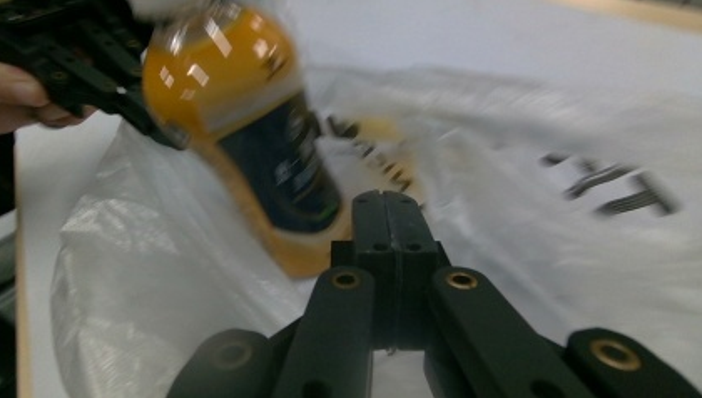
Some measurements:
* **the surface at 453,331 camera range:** 60 millimetres.
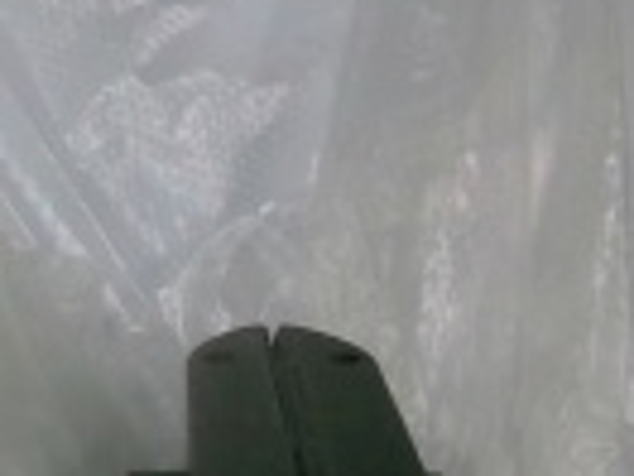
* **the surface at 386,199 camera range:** 165 millimetres.
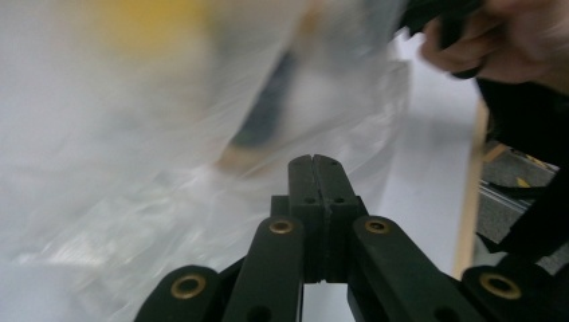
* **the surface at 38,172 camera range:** 188 millimetres.
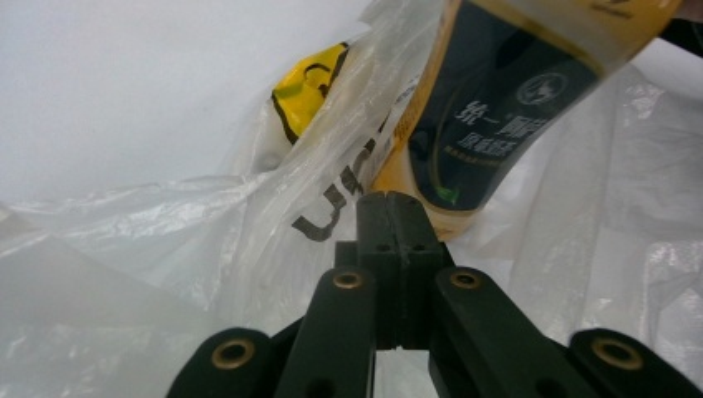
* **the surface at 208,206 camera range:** 165 millimetres.
